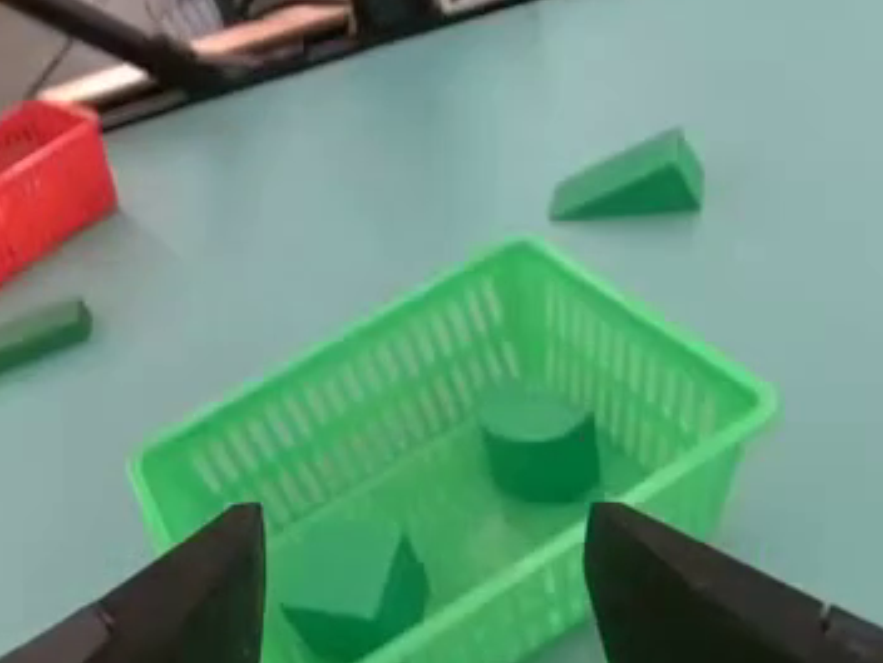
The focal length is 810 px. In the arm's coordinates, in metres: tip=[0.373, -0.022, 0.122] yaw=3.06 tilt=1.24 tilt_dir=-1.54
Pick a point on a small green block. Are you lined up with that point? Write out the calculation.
Small green block: pixel (51, 330)
Where the gripper would land, going straight down: below the image
Error right in the image ~ -0.201 m
Error up in the image ~ 0.258 m
Image right, in the arm's axes = (cos(yaw), sin(yaw)) = (cos(3.06), sin(3.06)) = (-0.997, 0.082)
Image up, in the arm's axes = (-sin(yaw), cos(yaw)) = (-0.082, -0.997)
Move = error right * image right + error up * image up = -0.201 * (-0.997, 0.082) + 0.258 * (-0.082, -0.997) = (0.179, -0.274) m
Goal = tip + move = (0.373, -0.022) + (0.179, -0.274) = (0.552, -0.296) m
Length of the move = sqrt(0.179**2 + (-0.274)**2) = 0.327 m
Lined up (within 0.02 m)? 0.327 >= 0.02, so no
